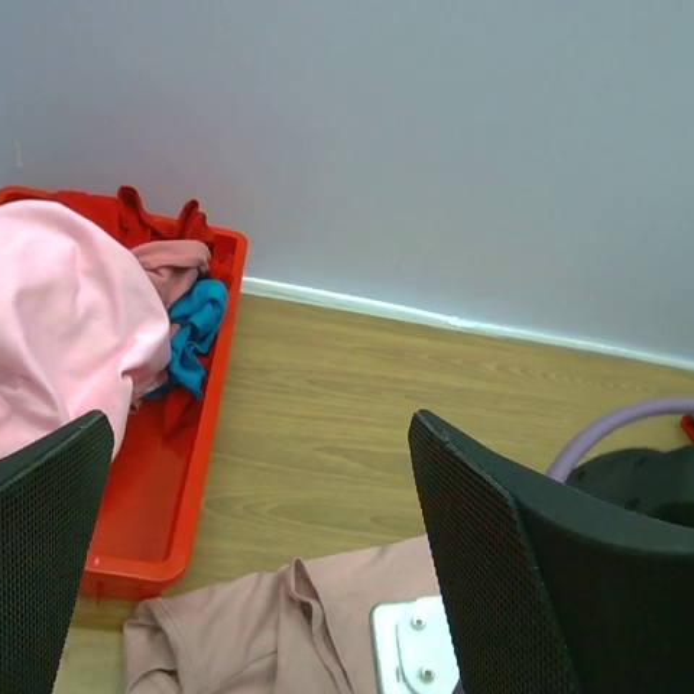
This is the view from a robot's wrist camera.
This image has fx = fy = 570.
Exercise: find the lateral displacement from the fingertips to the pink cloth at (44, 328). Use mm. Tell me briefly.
172mm left or so.

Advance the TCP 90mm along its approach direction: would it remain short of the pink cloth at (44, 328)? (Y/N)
Y.

